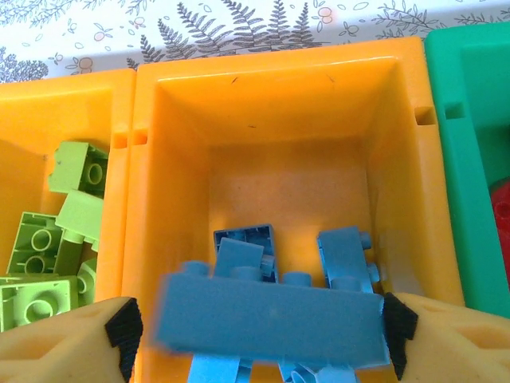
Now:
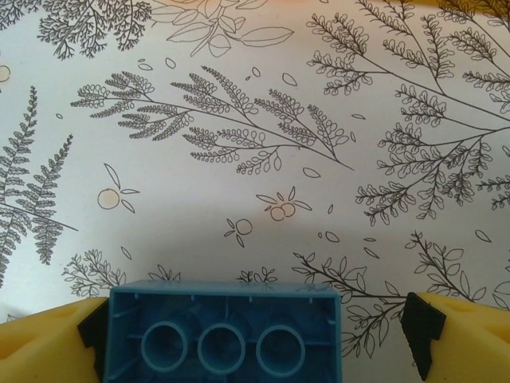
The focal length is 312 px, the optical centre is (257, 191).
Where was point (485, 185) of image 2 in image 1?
out of view
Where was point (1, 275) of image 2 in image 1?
out of view
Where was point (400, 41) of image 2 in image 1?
out of view
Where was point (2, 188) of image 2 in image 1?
out of view
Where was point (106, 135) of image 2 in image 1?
out of view
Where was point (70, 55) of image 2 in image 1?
out of view
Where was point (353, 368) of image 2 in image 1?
out of view
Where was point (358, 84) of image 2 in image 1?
out of view
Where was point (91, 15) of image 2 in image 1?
out of view
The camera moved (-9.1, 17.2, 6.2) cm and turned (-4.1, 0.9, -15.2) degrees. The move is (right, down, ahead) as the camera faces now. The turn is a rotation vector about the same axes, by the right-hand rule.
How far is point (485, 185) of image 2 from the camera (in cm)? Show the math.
Same point in image 1: out of view, so can't triangulate
Estimated depth ≈ 10.6 cm
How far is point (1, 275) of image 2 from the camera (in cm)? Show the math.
Same point in image 1: out of view, so can't triangulate
Estimated depth ≈ 11.4 cm
